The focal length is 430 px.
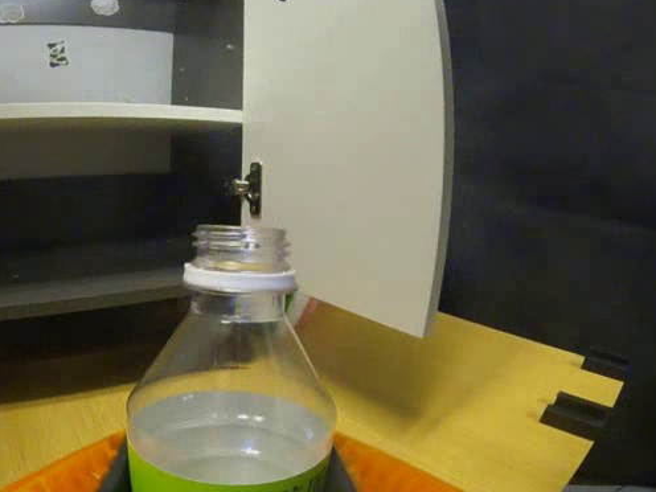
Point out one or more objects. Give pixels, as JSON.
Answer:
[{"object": "clear uncapped bottle", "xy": [230, 474]}, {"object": "white cabinet", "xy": [32, 123]}]

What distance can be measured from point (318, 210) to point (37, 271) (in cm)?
34.6

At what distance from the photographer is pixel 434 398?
467 millimetres

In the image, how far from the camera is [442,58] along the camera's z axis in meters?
0.266

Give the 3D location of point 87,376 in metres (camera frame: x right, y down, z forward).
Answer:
(-0.290, 0.187, 0.439)

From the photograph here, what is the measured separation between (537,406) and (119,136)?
74.4cm

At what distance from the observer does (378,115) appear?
0.316 m

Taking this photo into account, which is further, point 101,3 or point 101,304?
point 101,3

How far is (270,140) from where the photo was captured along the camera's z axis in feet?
1.402

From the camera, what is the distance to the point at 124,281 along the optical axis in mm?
424

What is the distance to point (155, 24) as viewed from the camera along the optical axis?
612mm

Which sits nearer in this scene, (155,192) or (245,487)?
(245,487)

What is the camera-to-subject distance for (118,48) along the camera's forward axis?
22.83 inches

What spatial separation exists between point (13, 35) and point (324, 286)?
63.9 cm

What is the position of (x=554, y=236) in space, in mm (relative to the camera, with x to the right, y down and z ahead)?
(697, -36, 1156)

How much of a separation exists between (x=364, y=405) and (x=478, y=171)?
2.549ft

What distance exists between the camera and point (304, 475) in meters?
0.100
